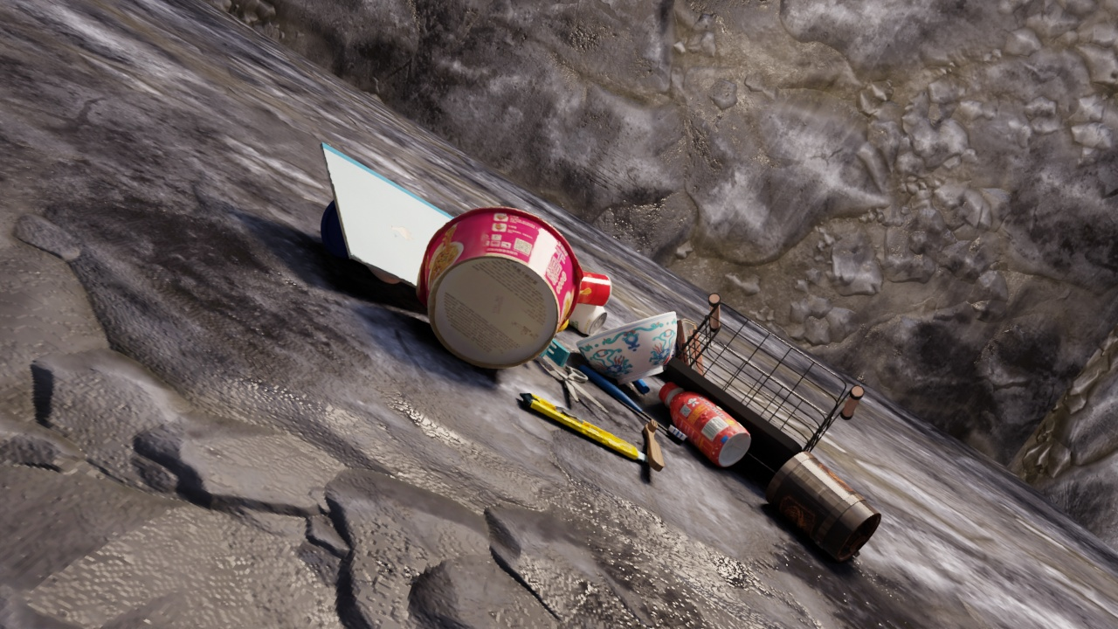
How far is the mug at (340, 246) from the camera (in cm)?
96.9
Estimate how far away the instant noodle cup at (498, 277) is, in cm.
85.6
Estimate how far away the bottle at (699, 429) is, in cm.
105.0
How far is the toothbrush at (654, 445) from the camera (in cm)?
90.6
